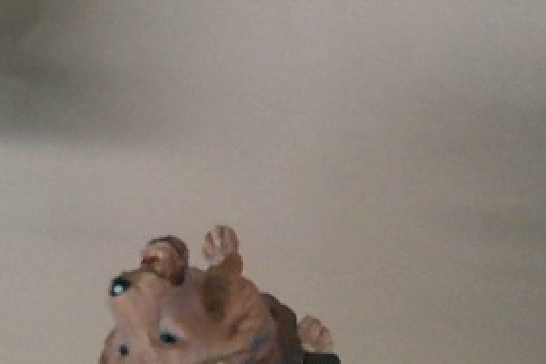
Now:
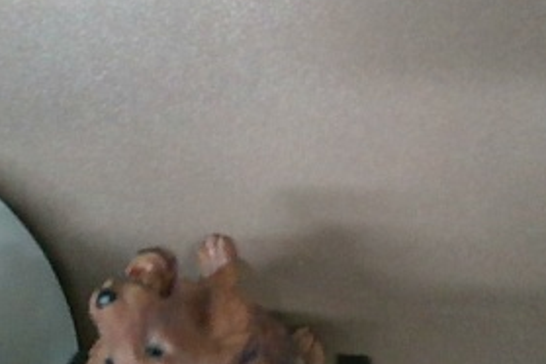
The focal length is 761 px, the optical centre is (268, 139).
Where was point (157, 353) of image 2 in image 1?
moved
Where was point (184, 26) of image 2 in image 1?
out of view
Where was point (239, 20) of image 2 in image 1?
out of view
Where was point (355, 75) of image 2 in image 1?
out of view
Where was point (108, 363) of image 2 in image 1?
moved
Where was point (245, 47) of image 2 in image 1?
out of view
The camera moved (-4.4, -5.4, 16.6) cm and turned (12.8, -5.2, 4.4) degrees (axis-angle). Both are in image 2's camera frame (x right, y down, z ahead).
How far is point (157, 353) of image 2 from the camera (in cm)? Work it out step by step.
Same point in image 1: it moved, so can't triangulate
Depth ≈ 11.3 cm
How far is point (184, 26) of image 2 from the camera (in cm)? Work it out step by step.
Same point in image 1: out of view, so can't triangulate
Depth ≈ 17.4 cm
